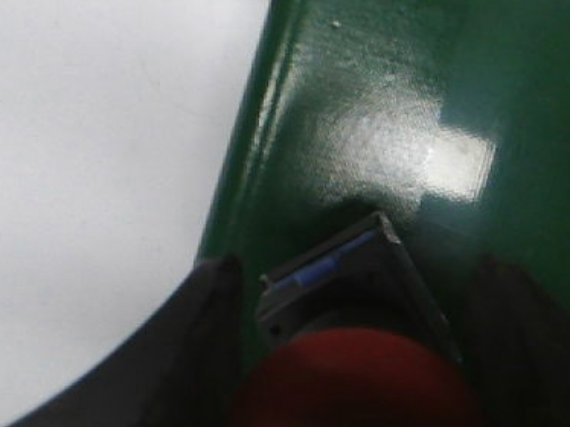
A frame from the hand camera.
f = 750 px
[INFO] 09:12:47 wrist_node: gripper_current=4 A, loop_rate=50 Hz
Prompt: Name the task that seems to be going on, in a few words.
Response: Possibly handling a small dark object; unclear.

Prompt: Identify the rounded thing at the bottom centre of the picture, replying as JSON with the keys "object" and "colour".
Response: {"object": "rounded object, blurry and not clearly identifiable", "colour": "red"}

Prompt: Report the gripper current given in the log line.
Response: The gripper current is 4 A.

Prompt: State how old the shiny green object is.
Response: Can't tell from the photo.

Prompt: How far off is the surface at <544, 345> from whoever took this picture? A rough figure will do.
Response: 10 cm.

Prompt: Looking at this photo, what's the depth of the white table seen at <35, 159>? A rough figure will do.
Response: 25 cm.

